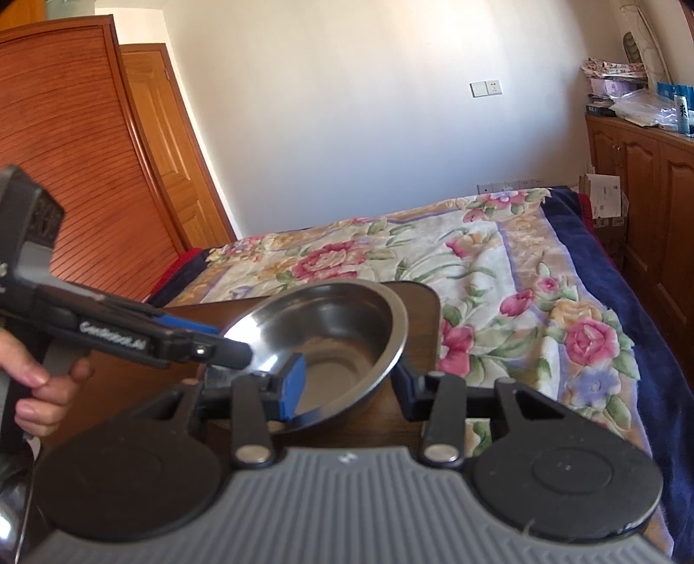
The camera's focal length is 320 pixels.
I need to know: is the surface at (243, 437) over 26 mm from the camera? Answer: Yes.
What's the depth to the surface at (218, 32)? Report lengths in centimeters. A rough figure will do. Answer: Around 160 cm.
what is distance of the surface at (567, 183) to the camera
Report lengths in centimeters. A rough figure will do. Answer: The camera is 154 cm from the surface at (567, 183).
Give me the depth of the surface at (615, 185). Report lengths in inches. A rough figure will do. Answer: The depth is 45 in.
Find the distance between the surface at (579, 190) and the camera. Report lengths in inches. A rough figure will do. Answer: 56 in or so.
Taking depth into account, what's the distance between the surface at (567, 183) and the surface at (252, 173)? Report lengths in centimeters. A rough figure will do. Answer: Just about 211 cm.
